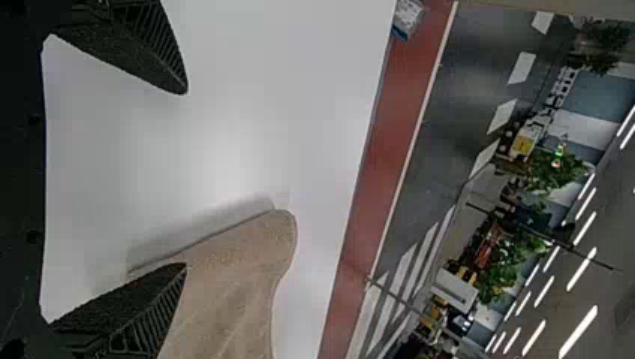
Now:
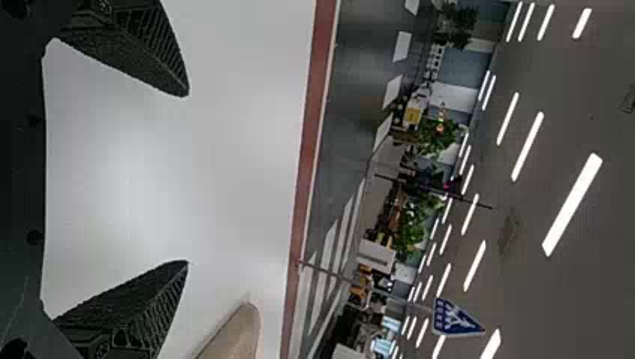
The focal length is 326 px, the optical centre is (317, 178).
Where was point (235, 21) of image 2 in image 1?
[288, 74]
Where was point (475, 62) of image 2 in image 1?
[618, 90]
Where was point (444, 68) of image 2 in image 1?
[573, 94]
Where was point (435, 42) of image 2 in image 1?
[566, 65]
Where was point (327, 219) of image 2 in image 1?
[405, 241]
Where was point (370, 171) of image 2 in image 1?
[462, 198]
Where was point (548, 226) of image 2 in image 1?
out of view
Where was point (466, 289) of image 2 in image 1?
[562, 355]
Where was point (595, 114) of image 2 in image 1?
out of view
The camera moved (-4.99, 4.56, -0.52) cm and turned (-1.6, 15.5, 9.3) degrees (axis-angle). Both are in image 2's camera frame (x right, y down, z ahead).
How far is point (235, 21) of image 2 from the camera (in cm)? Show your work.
In image 1: (288, 74)
Lens distortion: small
With the camera's turn undone = (288, 74) rotated by (1.6, -15.5, -9.3) degrees = (175, 70)
Shift in x = 175 - 235 = -60 px
Pixels from centre = 175 - 317 = -142 px
Depth = (focal length · move right - pixels from centre · move ahead) / shift = (326 · (-4.99) - (-142) · (-0.52)) / (-60) = (-1626.74 - 73.84) / (-60) = -1700.58 / (-60) = 28.3 cm
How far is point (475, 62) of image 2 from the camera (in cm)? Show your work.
In image 1: (618, 90)
Lens distortion: small
With the camera's turn undone = (618, 90) rotated by (1.6, -15.5, -9.3) degrees = (472, 63)
Shift in x = 472 - 475 = -3 px, too small to triangulate
Estimated depth ≈ 1070.3 cm
